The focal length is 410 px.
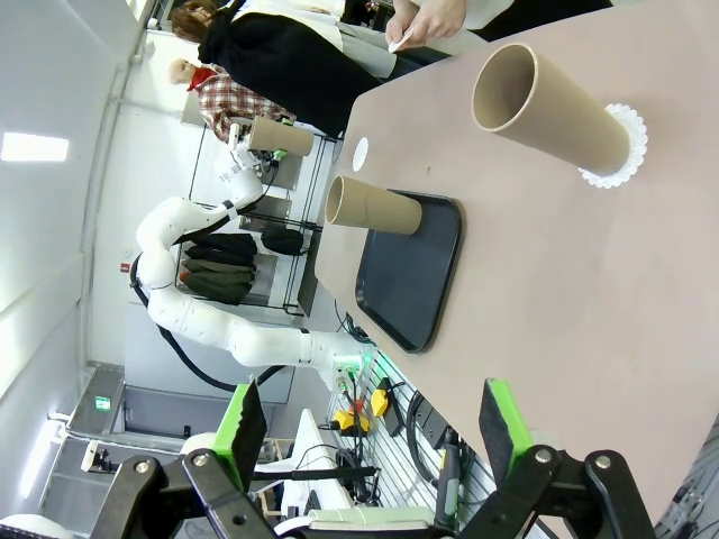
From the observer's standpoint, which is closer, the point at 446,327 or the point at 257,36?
the point at 446,327

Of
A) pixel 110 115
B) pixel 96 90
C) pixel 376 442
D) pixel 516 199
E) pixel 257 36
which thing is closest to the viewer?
pixel 516 199

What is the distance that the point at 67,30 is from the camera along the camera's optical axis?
6.687ft

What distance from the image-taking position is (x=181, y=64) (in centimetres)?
203.2

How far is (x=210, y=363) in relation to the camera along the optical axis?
4229 mm

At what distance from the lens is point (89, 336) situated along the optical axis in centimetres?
407.5

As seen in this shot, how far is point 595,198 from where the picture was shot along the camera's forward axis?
1.244 ft

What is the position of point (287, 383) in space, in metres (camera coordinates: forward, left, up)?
(4.651, 0.889, -1.192)

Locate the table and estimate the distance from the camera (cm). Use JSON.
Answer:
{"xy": [584, 292], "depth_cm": 38.1}

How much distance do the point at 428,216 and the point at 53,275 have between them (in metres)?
3.56

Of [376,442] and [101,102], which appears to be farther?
[101,102]

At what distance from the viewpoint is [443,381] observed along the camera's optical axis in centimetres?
58.8

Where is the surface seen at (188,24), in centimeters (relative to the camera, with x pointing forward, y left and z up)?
(168.2, 91.0, 135.1)

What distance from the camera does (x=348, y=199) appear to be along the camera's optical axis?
2.130 ft

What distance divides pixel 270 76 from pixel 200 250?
2.63m

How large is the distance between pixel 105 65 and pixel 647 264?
169.10 inches

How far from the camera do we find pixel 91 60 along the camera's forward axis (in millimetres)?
2628

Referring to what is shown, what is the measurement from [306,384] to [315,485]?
9.789 feet
